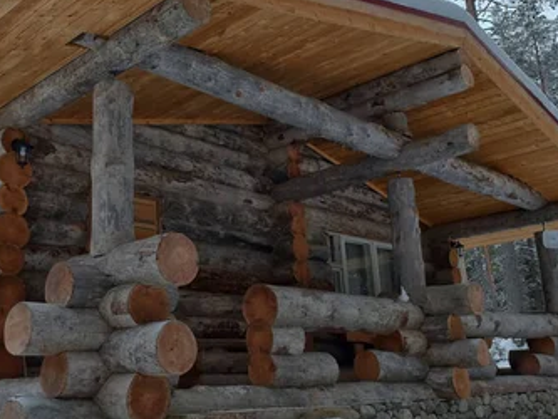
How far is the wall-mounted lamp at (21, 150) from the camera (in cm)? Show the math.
Edges: (22, 137), (22, 166)
Physical size ≈ 30.0 cm
Apparent size = 166 − 137 = 29 px
Focal length ≈ 700 px
Depth = focal length × physical size / apparent size = 700 × 30.0 / 29 = 724.1 cm
